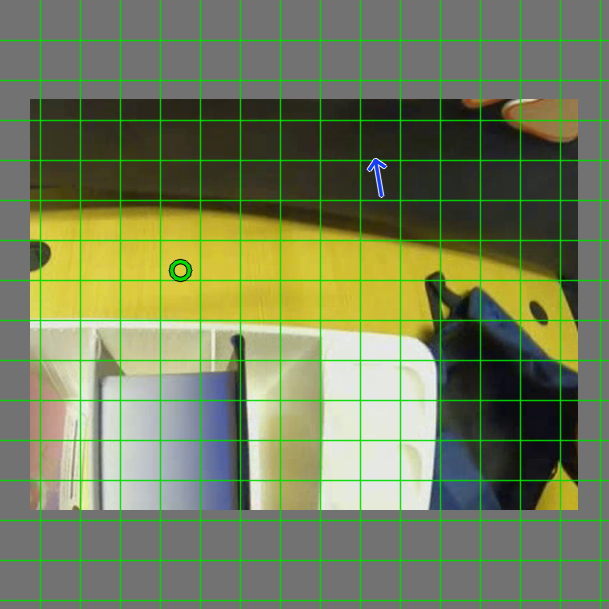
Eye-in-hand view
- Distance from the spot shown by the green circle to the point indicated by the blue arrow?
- 27.7 centimeters
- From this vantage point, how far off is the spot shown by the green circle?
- 51.0 centimeters
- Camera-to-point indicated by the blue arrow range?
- 47.8 centimeters
